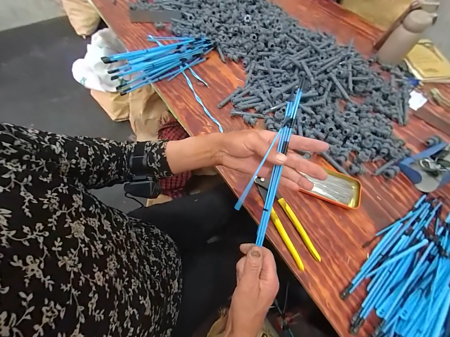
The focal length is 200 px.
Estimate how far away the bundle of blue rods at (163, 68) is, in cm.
60.7
